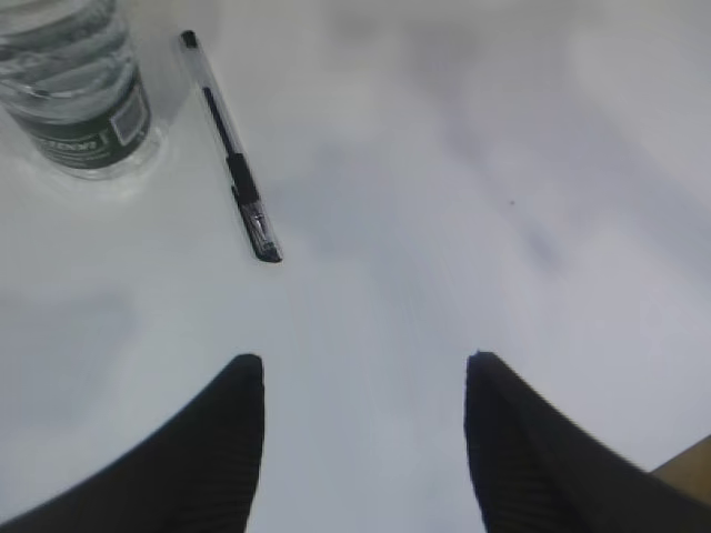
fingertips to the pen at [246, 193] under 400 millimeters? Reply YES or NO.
YES
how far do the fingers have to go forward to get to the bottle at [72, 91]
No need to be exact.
It's 12 centimeters.
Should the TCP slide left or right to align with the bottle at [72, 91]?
Left, no doubt.
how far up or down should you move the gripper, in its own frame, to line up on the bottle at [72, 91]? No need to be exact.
Go 5 centimeters up.
